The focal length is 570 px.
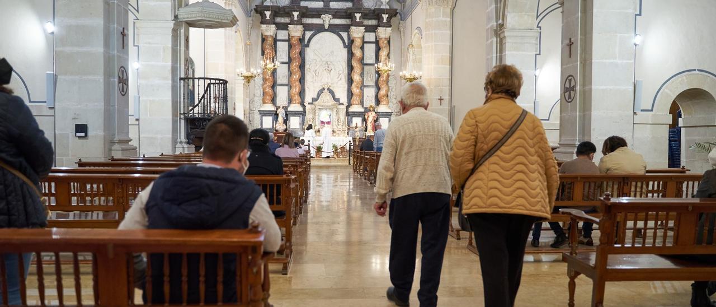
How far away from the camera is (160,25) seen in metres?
10.2

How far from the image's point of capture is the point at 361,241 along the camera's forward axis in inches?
232

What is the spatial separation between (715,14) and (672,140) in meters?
3.72

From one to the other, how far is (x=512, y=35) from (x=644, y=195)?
5.92 metres

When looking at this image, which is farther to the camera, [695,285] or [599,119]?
[599,119]

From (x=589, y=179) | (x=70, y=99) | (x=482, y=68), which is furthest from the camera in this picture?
(x=482, y=68)

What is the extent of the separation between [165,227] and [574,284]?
256 cm

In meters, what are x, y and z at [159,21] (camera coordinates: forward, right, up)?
(10.23, -3.56, 2.37)

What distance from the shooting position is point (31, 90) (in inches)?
345

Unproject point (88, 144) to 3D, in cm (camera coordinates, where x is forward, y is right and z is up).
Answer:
(780, -370, 12)

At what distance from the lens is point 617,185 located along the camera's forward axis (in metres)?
5.33

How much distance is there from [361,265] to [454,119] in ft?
38.1

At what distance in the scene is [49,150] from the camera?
8.69 feet

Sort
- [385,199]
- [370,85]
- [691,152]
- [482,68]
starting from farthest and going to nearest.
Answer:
[370,85], [482,68], [691,152], [385,199]

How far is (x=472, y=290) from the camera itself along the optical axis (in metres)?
4.08

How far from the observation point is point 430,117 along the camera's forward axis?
11.5 ft

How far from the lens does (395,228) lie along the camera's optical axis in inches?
140

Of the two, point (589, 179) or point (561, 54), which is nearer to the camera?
point (589, 179)

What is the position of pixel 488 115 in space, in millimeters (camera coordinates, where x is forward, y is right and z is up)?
(2799, 642, 188)

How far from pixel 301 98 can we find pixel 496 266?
22009 millimetres

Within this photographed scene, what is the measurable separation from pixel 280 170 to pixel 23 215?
8.99 feet

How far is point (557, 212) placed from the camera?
5.47 m

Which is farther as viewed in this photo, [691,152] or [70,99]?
[691,152]
